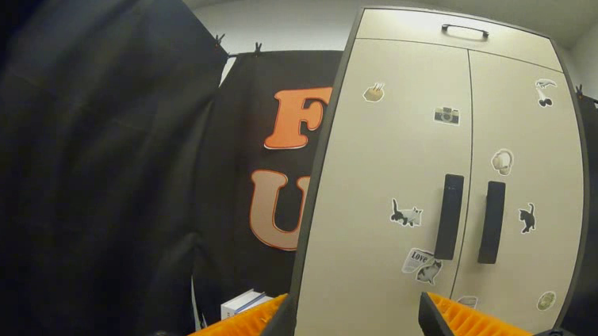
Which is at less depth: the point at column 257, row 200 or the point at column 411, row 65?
the point at column 411, row 65
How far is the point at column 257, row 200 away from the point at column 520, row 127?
0.850 meters
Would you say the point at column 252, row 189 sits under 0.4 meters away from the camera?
no
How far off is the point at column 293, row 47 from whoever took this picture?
1.140 meters
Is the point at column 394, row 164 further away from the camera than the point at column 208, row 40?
no
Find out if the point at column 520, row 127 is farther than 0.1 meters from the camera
yes
